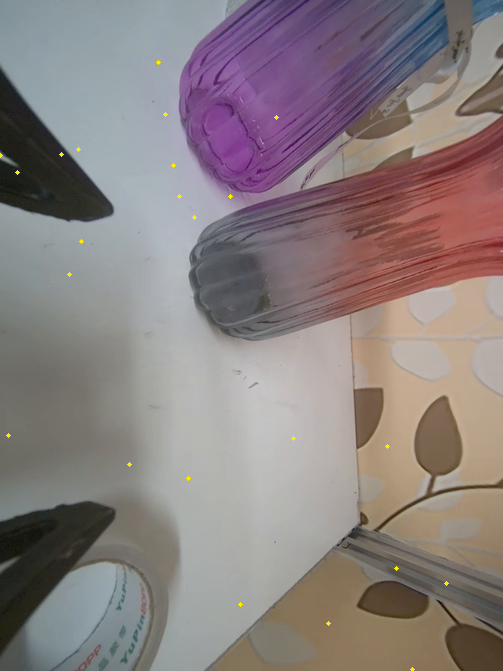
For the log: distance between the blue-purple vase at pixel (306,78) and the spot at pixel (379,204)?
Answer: 102 millimetres.
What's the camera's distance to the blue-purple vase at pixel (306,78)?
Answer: 186 millimetres.
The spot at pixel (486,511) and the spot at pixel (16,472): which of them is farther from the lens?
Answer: The spot at pixel (486,511).
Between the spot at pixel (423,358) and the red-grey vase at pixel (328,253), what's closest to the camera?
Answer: The red-grey vase at pixel (328,253).
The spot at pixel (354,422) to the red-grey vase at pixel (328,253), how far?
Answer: 346 millimetres.
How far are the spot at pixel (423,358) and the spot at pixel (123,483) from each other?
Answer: 368 millimetres.
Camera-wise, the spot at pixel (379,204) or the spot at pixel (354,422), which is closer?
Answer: The spot at pixel (379,204).
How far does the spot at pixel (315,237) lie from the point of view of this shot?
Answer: 171 millimetres.
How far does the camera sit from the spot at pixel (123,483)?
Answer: 180 millimetres.
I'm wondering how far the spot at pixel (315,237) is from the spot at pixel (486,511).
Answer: 399 millimetres.
